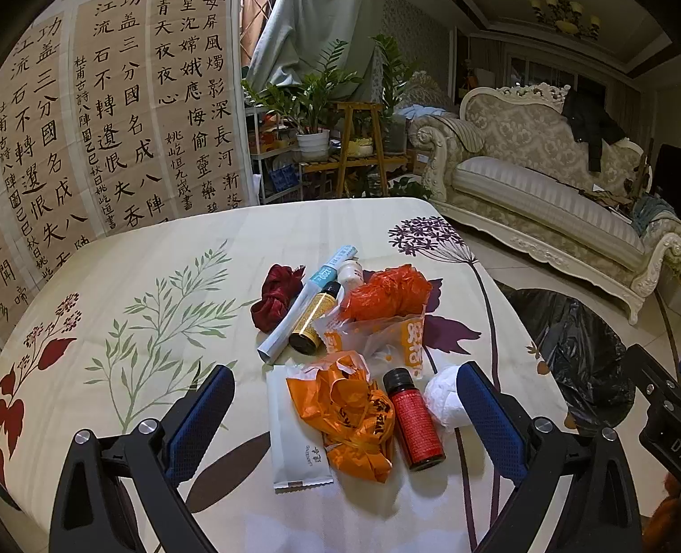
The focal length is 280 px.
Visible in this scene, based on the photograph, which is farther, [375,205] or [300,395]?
[375,205]

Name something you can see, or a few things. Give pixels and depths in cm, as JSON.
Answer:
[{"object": "flat white sachet", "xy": [296, 434], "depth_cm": 15.6}, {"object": "tabletop", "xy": [162, 269], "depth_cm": 32.1}, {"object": "white paper wad", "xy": [444, 401], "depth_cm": 14.1}, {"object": "dark red fabric scrap", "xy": [276, 295], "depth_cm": 23.9}, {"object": "small white bottle", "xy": [351, 273], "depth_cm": 25.8}, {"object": "crumpled orange plastic bag", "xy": [350, 416], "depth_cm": 14.1}]

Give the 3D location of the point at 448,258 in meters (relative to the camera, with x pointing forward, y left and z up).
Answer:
(0.314, -0.130, 0.023)

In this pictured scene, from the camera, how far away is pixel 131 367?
0.633 feet

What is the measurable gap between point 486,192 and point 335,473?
1555mm

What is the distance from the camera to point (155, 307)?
0.853 feet

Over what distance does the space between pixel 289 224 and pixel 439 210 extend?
4.699ft

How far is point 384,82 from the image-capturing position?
42.02 inches

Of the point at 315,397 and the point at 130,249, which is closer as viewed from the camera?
the point at 315,397

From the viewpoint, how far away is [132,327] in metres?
0.233

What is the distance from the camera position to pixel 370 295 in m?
0.197

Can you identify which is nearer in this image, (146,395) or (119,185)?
(146,395)

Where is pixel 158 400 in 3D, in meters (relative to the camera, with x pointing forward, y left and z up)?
(0.171, 0.149, -0.098)

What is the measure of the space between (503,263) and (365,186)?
0.886 metres

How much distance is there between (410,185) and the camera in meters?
1.476

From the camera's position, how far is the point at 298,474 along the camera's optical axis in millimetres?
135

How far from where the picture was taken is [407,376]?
0.177m

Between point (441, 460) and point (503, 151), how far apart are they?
2128 millimetres
